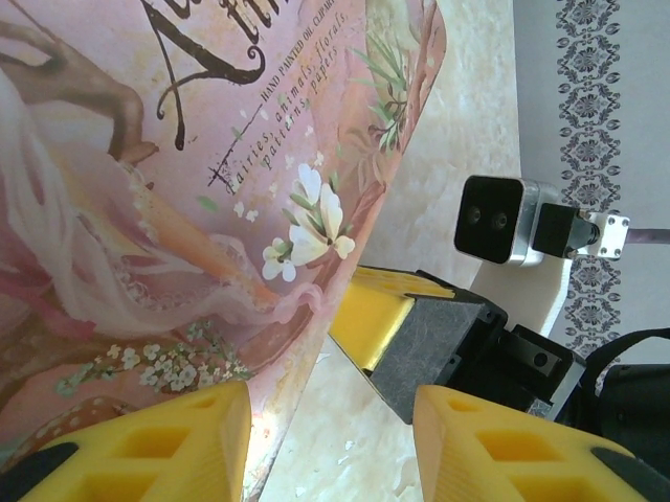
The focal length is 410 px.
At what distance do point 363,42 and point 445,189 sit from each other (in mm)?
264

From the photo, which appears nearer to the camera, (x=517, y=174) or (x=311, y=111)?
(x=311, y=111)

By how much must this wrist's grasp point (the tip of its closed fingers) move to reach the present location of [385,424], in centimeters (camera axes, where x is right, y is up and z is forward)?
(4.3, -9.4, 21.5)

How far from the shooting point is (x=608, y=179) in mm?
554

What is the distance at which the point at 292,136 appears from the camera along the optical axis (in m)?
0.111

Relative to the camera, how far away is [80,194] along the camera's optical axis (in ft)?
0.234

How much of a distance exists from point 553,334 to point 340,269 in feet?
2.072

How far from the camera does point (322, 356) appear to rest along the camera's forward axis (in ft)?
0.834

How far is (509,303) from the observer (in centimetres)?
20.1

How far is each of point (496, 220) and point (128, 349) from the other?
0.571ft

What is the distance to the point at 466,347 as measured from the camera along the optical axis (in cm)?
18.3

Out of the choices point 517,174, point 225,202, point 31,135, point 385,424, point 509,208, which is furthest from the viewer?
point 517,174

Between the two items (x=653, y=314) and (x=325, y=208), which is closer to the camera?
(x=325, y=208)

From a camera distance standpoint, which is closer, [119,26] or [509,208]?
[119,26]

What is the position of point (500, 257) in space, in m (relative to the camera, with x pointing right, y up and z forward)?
(0.082, -0.002, 0.196)

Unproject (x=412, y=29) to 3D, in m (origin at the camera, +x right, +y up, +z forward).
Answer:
(0.033, 0.087, 0.159)

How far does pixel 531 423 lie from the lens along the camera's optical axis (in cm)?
7.2

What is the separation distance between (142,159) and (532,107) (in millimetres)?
642

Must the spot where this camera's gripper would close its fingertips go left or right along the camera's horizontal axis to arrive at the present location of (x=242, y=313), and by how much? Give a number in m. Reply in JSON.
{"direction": "left", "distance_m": 0.021}

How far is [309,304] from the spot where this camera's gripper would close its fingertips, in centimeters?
3.2

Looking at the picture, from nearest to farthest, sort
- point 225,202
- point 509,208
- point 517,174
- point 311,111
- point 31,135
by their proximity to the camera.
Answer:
point 31,135
point 225,202
point 311,111
point 509,208
point 517,174

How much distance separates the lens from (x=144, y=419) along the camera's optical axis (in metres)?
0.072

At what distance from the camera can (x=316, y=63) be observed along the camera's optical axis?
0.392 ft

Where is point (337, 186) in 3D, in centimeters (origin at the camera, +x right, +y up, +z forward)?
(0.3, 2.1, 12.8)

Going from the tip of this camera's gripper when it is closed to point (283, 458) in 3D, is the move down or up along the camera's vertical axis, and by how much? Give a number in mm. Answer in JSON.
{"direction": "down", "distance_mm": 81}

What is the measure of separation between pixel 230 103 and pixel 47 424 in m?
0.073

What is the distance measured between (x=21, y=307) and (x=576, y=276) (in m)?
0.682
